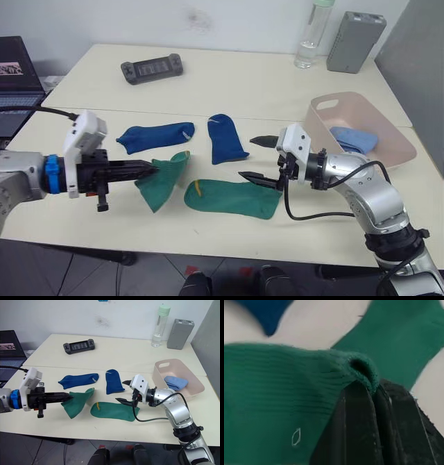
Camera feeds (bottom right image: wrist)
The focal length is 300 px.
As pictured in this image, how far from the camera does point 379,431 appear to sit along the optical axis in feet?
0.242

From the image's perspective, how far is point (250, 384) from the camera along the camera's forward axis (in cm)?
17.4

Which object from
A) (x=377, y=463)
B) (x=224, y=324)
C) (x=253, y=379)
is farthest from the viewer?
(x=224, y=324)

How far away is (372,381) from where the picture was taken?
8.4 cm

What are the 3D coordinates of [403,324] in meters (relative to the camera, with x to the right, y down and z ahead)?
(0.068, -0.057, 0.291)

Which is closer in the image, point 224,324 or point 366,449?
point 366,449

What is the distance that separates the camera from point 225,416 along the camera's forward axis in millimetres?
197

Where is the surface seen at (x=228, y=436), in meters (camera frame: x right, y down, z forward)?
(-0.067, 0.034, 0.199)

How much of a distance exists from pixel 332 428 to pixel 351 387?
16 mm

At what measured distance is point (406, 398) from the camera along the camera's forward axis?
0.078 m

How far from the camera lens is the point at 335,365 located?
3.64 inches

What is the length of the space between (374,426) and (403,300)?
26.7 cm

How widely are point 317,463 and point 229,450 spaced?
15.1 centimetres

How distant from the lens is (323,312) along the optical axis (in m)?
0.288

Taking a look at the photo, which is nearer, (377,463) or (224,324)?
(377,463)

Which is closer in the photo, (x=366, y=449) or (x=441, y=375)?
(x=366, y=449)

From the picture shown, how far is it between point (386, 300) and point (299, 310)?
9.0cm

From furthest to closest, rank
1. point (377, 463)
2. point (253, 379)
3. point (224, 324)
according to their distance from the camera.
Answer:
1. point (224, 324)
2. point (253, 379)
3. point (377, 463)

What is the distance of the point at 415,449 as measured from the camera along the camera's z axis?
0.064m

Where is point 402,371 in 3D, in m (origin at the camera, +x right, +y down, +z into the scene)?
(0.060, -0.010, 0.266)

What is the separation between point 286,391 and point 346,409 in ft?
0.262

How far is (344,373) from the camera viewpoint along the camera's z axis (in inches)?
3.53

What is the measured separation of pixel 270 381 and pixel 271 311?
0.125 m
